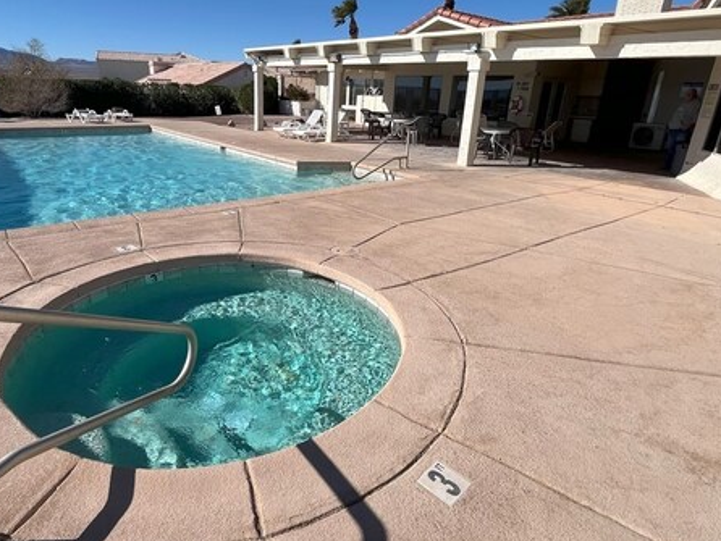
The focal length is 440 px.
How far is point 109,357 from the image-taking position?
12.6 feet

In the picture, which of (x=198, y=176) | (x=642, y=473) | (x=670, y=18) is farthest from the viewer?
(x=198, y=176)

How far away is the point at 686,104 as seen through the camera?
1519cm

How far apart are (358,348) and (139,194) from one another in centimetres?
791

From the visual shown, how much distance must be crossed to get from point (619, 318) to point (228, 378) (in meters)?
3.53

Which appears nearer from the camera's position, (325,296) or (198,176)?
(325,296)

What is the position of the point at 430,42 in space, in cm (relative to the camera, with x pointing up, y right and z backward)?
(643, 192, -1235)

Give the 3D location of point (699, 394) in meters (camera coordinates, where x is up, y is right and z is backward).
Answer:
(-0.83, 2.28, -3.33)

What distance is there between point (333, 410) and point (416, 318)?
103cm

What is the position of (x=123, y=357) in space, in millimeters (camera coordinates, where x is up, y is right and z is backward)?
(-792, -2175, -3886)

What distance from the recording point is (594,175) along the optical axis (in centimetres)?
1165

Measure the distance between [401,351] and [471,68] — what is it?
395 inches

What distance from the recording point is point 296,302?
4792mm

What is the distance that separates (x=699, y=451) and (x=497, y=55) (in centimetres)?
1057

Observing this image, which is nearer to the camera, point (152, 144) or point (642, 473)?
point (642, 473)

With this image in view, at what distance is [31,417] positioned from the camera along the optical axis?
9.98 ft

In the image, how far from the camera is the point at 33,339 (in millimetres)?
3404

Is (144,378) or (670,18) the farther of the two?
(670,18)

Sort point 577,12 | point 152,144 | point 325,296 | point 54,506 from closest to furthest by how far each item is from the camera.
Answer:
point 54,506 < point 325,296 < point 152,144 < point 577,12

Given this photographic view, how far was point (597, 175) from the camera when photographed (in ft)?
38.3

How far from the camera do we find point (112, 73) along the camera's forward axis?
47.1 meters

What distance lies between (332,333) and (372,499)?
87.6 inches

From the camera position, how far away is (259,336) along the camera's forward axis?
14.4 ft
